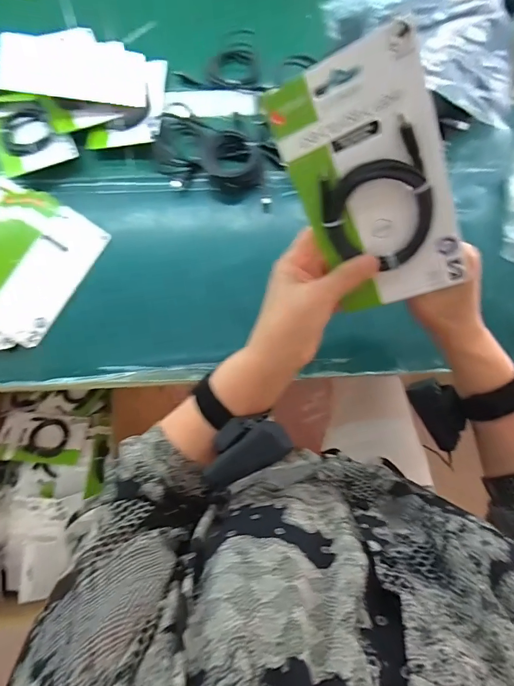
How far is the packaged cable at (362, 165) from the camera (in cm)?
27.7
